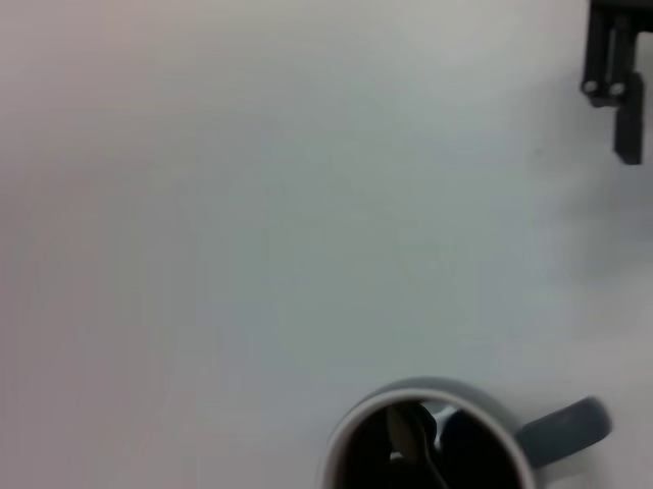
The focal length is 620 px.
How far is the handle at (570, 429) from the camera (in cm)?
23.4
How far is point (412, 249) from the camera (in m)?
0.337
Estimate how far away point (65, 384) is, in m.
0.374
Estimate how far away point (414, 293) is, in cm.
33.1
